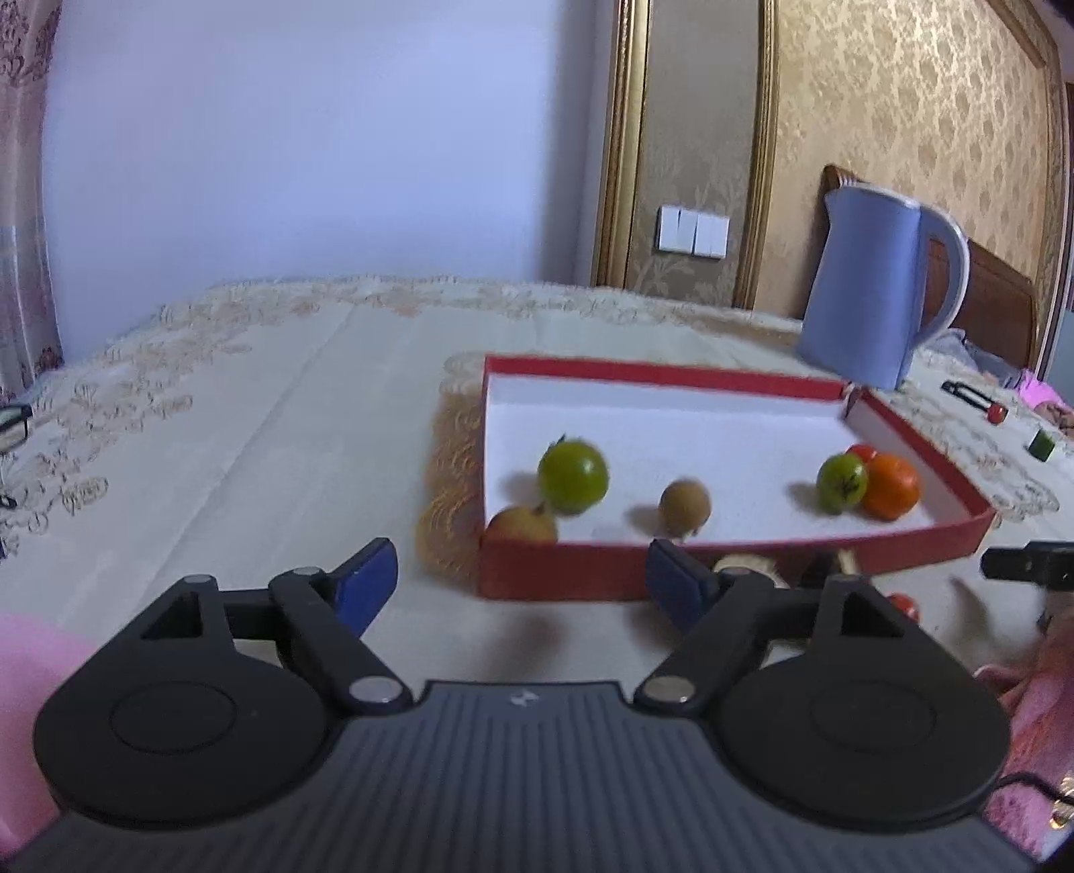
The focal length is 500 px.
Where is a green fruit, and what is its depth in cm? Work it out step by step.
Position in the image: (572, 471)
Endpoints: (551, 445), (592, 506)
Apparent size = sqrt((592 - 551)^2 + (506 - 445)^2) = 73 px
True size: about 3.5 cm
Depth = focal length * true size / apparent size = 500 * 3.5 / 73 = 24.0 cm
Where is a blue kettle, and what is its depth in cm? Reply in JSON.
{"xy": [863, 328], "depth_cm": 46.6}
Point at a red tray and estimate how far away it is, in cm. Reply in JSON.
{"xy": [755, 438], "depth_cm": 33.0}
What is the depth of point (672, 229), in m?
0.931
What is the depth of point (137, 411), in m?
0.297
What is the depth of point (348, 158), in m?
0.819
